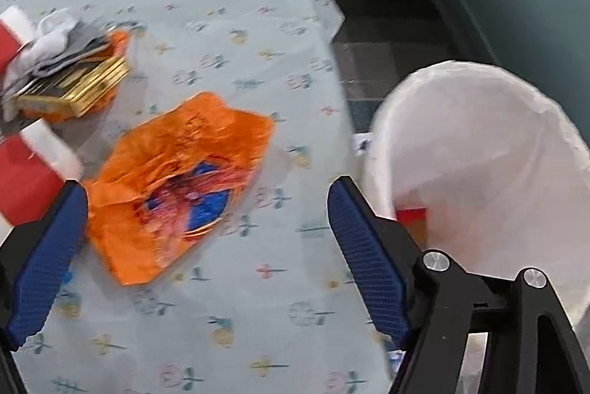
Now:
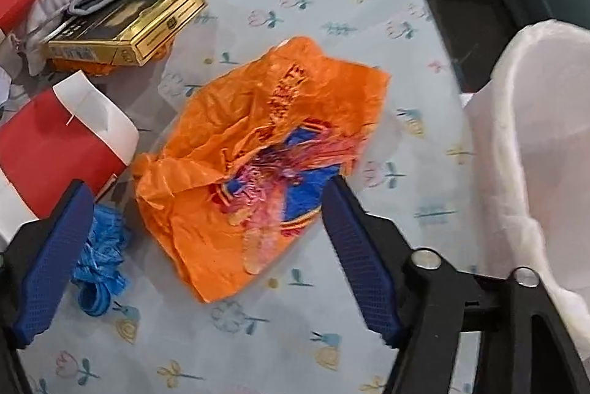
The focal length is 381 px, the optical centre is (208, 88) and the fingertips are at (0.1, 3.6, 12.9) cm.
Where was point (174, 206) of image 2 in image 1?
[103, 217]
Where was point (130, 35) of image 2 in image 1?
[72, 94]
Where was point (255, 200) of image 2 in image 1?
[167, 215]
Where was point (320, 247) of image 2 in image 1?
[218, 251]
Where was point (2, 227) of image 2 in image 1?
out of view
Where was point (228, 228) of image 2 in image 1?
[145, 235]
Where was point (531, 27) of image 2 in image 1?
[425, 70]
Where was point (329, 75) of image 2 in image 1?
[227, 122]
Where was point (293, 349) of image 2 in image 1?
[195, 329]
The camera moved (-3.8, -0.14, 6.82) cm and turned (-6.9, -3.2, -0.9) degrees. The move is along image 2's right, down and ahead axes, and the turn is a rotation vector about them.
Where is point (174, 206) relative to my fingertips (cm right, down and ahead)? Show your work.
Same point in image 1: (103, 217)
Lens distortion: too large to triangulate
Depth by eye ≈ 16.8 cm
Right of the camera ≈ -1.6 cm
Down from the camera ≈ 5.4 cm
Offset = (right, down, depth) − fingertips = (-1.6, 5.4, 16.8) − (0.1, 3.6, 12.9) = (-1.7, 1.8, 3.9) cm
Would the fingertips close on that exact spot? no
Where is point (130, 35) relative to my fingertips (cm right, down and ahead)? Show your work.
Same point in image 1: (72, 94)
Lens distortion: too large to triangulate
Depth by eye ≈ 17.0 cm
Right of the camera = (x − centre x) × depth / focal length = (130 − 208) × 17.0 / 381 = -3.5 cm
Down from the camera = (y − centre y) × depth / focal length = (35 − 88) × 17.0 / 381 = -2.4 cm
Offset = (right, down, depth) − fingertips = (-3.5, -2.4, 17.0) − (0.1, 3.6, 12.9) = (-3.6, -6.0, 4.1) cm
Would the fingertips close on that exact spot? no
